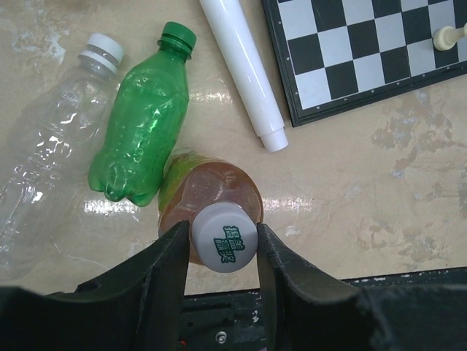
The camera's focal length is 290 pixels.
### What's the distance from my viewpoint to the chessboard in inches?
12.0 inches

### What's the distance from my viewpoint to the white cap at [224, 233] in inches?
5.1 inches

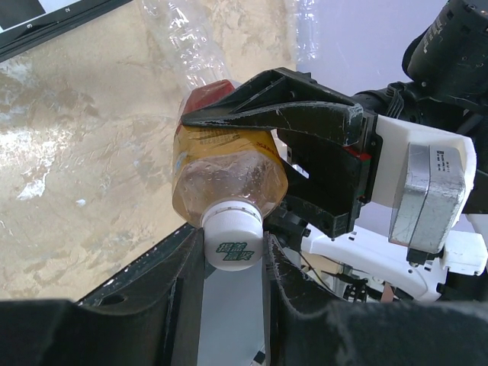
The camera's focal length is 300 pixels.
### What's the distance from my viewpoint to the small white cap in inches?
5.2 inches

